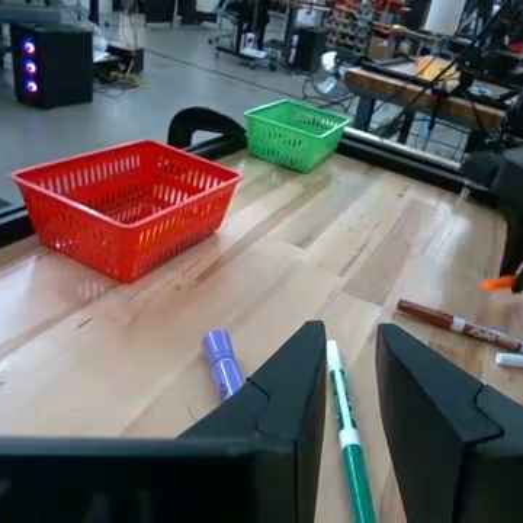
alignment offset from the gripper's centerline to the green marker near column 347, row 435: 0.3 in to the right; 4.8 in down
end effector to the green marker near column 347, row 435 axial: 4.7 in
